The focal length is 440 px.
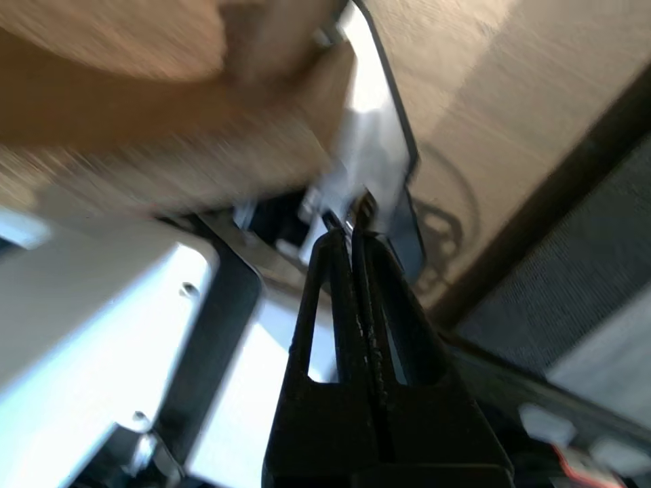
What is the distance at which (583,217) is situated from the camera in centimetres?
60.3

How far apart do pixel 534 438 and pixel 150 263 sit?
0.253 m

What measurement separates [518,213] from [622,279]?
291 millimetres

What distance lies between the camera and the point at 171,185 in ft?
0.357

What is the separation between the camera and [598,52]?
0.640 metres

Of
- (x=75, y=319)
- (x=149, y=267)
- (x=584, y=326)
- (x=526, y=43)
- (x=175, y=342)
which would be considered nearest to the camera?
(x=75, y=319)

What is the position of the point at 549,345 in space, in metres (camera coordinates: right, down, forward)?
(0.263, 0.120, 0.536)

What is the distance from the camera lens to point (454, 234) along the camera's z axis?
796mm

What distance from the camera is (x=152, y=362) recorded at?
0.856 feet

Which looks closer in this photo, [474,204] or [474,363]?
[474,363]

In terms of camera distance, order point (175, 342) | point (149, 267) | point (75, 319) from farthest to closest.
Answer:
point (175, 342)
point (149, 267)
point (75, 319)

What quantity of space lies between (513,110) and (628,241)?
0.275 m

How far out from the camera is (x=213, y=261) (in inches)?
9.70

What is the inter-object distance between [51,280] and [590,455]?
323 mm

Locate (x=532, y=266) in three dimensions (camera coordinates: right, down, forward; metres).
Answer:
(0.296, 0.032, 0.652)

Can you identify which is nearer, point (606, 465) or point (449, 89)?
point (606, 465)

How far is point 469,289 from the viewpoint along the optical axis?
83.9 cm

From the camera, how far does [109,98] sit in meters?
0.177

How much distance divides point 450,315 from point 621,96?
448 millimetres

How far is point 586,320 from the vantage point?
504 millimetres

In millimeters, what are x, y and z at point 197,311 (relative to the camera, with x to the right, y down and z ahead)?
(-75, 39, 250)

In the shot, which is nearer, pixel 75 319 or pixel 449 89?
pixel 75 319

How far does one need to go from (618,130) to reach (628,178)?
0.164 meters
